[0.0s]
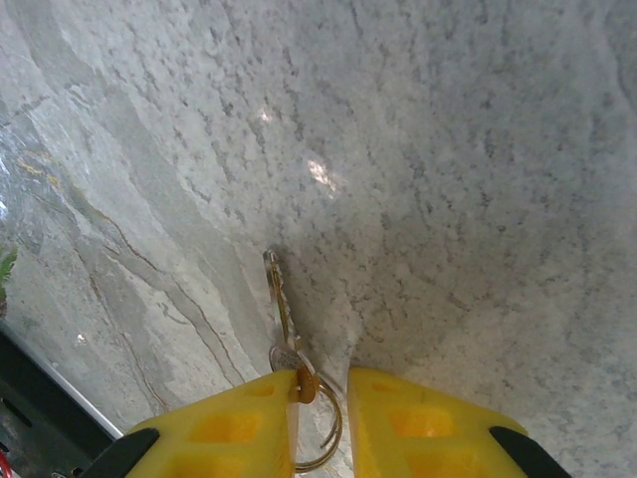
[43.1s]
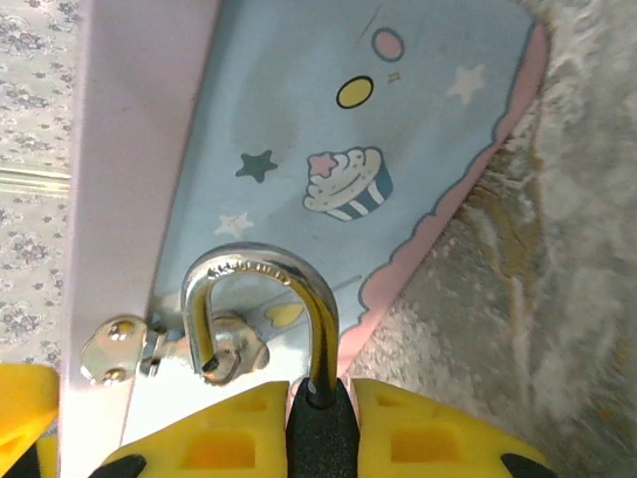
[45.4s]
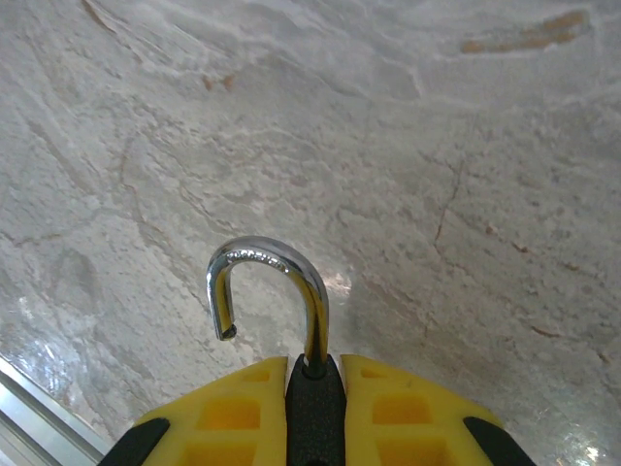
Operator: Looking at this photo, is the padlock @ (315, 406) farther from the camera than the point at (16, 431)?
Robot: Nope.
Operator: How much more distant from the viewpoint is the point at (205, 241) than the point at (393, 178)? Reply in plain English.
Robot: 3.0 centimetres farther.
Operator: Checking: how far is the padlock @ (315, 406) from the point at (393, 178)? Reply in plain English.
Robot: Close to 5.7 centimetres.
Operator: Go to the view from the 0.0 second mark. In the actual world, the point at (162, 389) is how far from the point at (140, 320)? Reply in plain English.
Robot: My estimate is 2.7 centimetres.
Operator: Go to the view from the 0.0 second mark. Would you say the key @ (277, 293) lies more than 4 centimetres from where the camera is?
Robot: Yep.
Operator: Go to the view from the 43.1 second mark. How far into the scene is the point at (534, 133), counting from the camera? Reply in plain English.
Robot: Roughly 8.3 centimetres from the viewpoint.
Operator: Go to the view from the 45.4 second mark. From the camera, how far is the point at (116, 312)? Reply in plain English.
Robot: 15.5 centimetres from the camera.
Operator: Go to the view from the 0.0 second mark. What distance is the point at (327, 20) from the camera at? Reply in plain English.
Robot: 6.2 centimetres.
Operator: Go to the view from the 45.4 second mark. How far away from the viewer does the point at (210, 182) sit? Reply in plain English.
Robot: It's about 12.2 centimetres away.
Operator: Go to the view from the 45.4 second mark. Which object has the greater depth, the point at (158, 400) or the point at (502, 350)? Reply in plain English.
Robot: Looks like the point at (158, 400).
